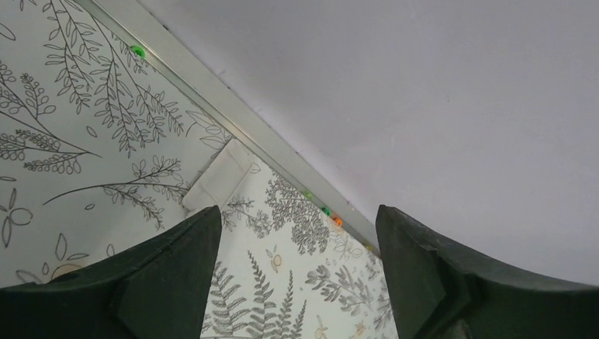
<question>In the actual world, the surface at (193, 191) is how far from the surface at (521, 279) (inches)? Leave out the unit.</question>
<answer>6.1</answer>
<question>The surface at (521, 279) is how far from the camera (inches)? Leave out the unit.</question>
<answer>2.7</answer>
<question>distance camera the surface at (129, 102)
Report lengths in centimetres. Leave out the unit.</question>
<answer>16.5</answer>
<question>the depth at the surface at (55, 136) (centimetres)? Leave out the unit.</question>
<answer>13.8</answer>
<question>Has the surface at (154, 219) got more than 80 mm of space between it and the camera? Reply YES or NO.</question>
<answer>YES</answer>
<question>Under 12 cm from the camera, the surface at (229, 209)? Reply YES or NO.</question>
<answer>NO</answer>
